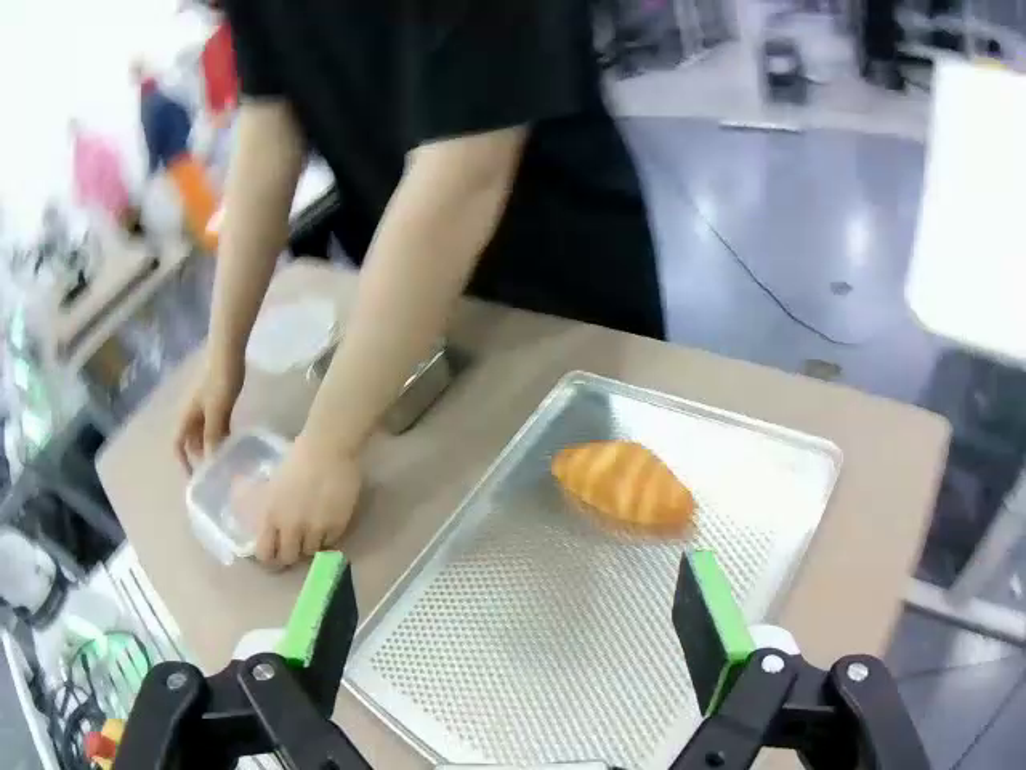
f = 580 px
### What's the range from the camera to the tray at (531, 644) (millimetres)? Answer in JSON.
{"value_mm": 448}

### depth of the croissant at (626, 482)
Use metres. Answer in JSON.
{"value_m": 0.478}

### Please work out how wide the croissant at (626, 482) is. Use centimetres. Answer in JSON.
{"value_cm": 6.6}

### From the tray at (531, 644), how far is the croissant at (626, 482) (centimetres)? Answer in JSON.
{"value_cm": 15.6}

